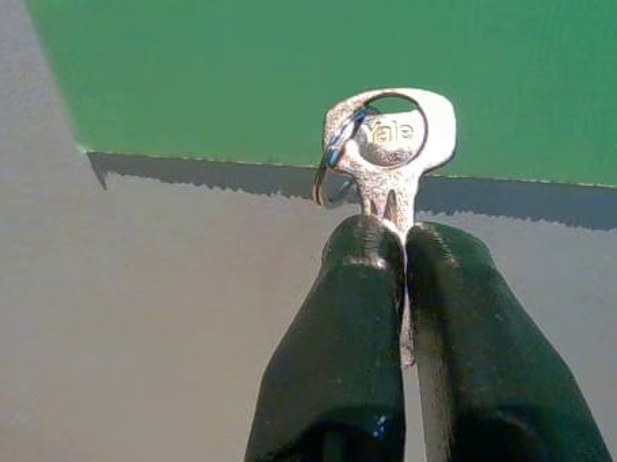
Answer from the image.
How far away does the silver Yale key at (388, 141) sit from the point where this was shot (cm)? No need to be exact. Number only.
11

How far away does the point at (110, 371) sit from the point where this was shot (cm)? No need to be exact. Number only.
38

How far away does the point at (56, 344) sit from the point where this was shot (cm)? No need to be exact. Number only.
37

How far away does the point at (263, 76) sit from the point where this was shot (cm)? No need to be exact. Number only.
21

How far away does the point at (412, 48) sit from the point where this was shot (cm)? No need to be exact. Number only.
19

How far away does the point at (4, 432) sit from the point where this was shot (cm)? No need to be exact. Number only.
47

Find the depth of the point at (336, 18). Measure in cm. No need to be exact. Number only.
19

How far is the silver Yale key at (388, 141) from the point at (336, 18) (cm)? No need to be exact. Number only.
9

